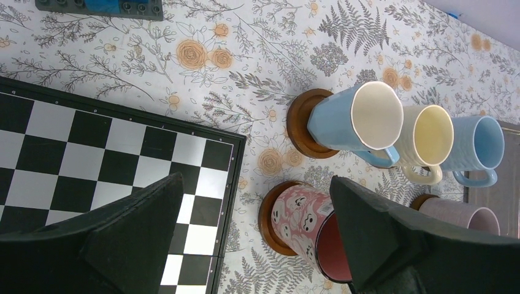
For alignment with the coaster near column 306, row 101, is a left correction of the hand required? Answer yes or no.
no
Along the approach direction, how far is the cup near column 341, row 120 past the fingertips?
5.6 inches
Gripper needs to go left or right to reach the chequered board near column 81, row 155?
left
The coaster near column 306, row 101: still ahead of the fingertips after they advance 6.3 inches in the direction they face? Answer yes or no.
yes
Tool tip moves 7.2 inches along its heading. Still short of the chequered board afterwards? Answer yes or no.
no
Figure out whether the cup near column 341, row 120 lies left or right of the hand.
right
